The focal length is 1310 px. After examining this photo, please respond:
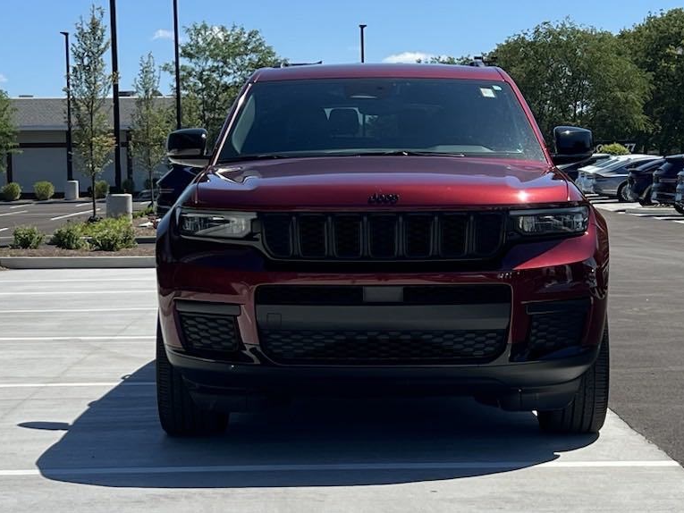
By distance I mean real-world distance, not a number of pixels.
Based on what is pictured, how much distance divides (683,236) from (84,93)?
1446cm

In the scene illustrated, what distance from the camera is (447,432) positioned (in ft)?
22.1

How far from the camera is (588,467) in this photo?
19.3 feet

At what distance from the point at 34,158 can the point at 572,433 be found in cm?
6741

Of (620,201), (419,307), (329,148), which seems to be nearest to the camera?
(419,307)

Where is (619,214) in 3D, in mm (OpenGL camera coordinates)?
(8272, 1268, -39020)

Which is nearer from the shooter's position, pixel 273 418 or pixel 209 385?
pixel 209 385

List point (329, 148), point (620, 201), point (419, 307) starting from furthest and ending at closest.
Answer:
1. point (620, 201)
2. point (329, 148)
3. point (419, 307)

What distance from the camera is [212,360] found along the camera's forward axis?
5801 mm

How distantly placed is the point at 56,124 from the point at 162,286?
67.1 m

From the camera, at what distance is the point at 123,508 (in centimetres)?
527

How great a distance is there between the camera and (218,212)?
5.77 metres

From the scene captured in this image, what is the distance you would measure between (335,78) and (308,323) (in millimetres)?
2327

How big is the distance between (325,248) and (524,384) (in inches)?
41.7

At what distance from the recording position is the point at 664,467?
5842 millimetres

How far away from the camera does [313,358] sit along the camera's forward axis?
5666mm

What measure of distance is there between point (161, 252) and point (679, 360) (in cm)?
456

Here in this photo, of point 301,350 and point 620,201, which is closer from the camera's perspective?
point 301,350

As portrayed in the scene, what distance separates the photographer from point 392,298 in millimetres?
5543

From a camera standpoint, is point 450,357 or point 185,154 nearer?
point 450,357

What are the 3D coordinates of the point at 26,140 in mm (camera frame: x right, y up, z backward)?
(-17021, 6248, -71479)

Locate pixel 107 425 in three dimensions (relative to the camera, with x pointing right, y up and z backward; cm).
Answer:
(-125, -90, -704)

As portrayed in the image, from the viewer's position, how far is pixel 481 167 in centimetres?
630
